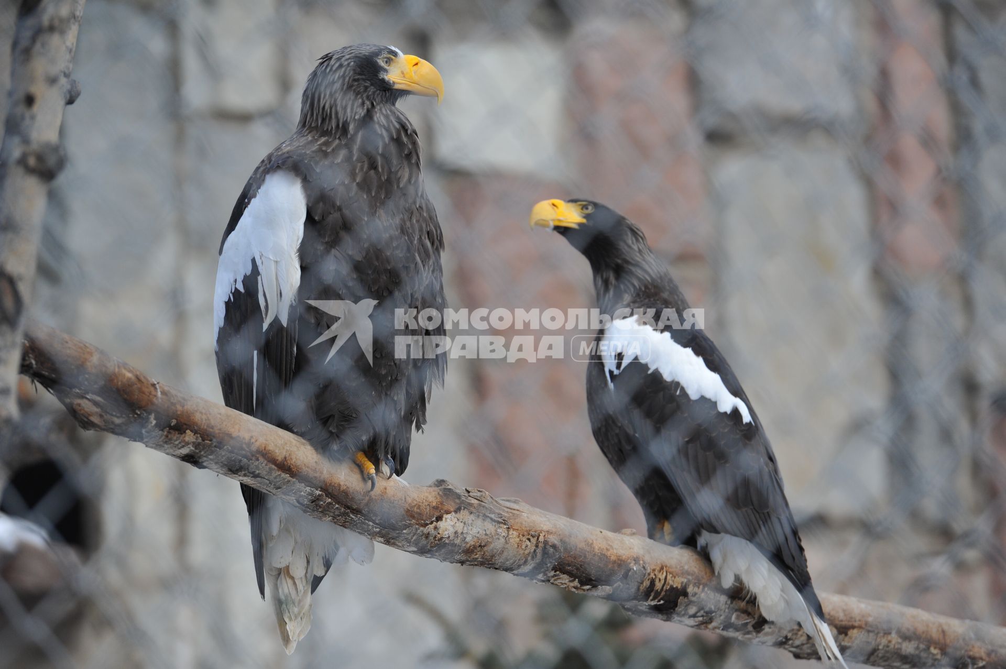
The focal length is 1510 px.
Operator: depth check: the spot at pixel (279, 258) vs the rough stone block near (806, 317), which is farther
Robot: the rough stone block near (806, 317)
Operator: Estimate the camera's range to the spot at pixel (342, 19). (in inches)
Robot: 87.3 inches
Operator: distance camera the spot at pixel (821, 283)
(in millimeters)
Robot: 2521 millimeters
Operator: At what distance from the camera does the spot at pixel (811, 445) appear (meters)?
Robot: 2.475 meters
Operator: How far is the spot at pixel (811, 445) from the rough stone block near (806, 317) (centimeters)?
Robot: 21.7 centimeters
